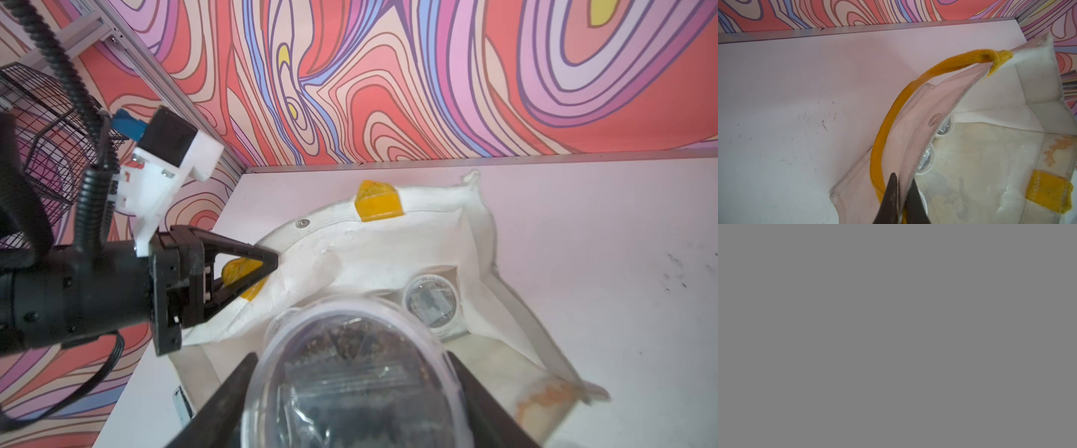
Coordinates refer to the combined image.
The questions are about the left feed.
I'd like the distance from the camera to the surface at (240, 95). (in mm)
The surface at (240, 95) sits about 567 mm away.
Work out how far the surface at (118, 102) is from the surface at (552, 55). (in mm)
Estimated: 772 mm.
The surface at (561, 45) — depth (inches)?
Close to 13.3 in.
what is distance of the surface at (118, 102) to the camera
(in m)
Looks like 0.515 m.
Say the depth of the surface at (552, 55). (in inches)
Close to 13.7 in.
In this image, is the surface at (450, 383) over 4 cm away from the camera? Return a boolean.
True
